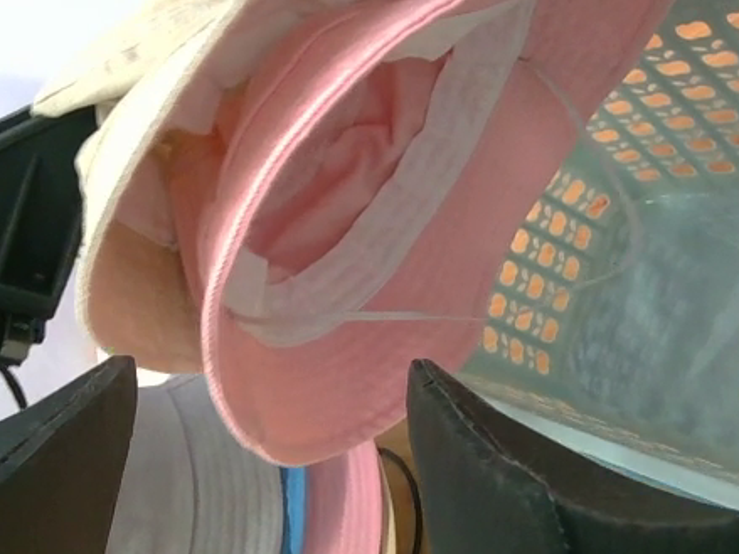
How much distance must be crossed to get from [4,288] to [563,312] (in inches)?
13.56

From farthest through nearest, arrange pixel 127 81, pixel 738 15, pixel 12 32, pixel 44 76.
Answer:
pixel 44 76 > pixel 12 32 > pixel 738 15 > pixel 127 81

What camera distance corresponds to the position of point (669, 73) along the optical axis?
1.092 ft

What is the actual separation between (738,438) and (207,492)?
0.941 ft

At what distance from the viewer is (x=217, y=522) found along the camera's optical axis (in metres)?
0.362

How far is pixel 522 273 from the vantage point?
43.2 cm

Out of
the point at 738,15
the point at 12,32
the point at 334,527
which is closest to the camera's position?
the point at 738,15

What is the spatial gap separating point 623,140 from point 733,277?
0.324ft

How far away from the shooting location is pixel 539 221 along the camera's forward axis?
0.435 metres

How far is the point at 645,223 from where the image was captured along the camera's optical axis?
0.445 meters

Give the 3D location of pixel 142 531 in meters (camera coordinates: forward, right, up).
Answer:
(0.348, -0.126, -0.141)

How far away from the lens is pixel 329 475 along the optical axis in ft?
1.329

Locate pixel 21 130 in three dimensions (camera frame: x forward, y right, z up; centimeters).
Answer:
(21.7, -12.2, 5.1)

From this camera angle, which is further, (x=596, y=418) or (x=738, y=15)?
(x=596, y=418)

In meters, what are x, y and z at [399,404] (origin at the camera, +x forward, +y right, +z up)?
(0.244, 0.011, -0.047)

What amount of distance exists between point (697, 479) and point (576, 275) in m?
0.230

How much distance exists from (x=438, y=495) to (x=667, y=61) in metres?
0.281

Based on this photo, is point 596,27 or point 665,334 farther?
point 665,334

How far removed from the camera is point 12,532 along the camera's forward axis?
0.079 metres

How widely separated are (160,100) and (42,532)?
93 mm

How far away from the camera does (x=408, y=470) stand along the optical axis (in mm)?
534

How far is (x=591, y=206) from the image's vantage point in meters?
0.452

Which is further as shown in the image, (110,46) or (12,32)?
(12,32)
